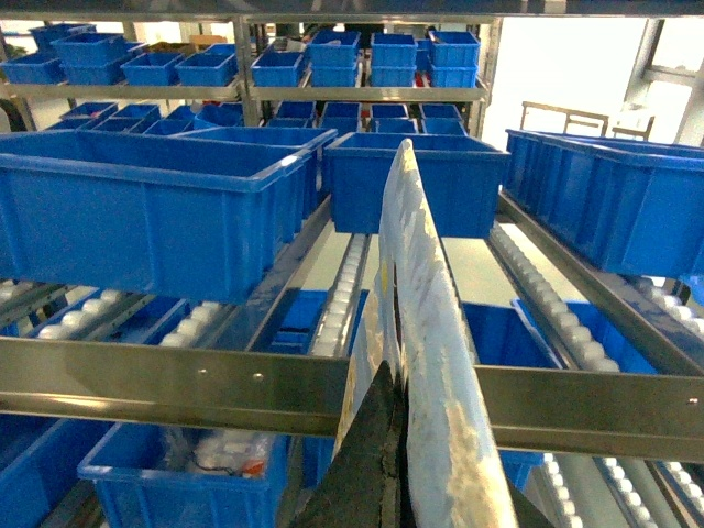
[request] The spot at 239,404 to the spot at 540,446, how far, in millimetres? A rough figure will do.
[reply] 304 millimeters.
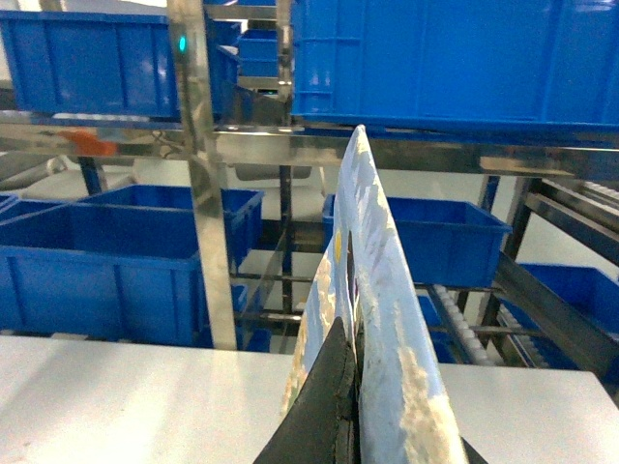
[request] The spot at 139,90 to the spot at 521,190, how far, in millimetres? A rough figure will do.
[reply] 1012 millimeters.
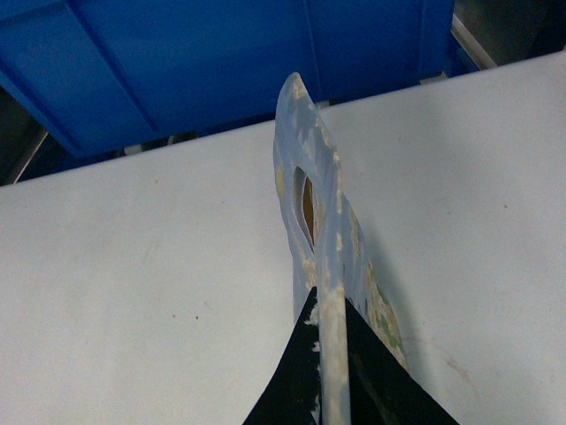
[request] The spot at 494,227 to the spot at 197,112, how far, in millimetres? A rough figure will do.
[reply] 294 millimeters.
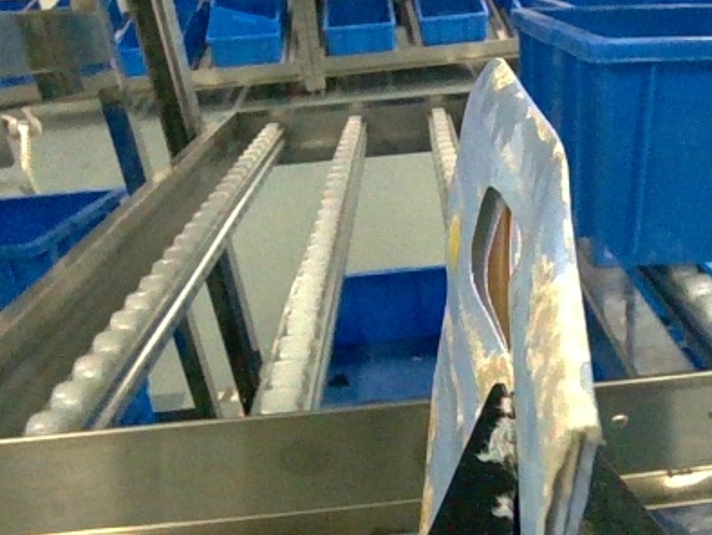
[request] The spot at 51,398 to the spot at 295,111, how far, in millimetres? A rough figure will do.
[reply] 829 millimeters.
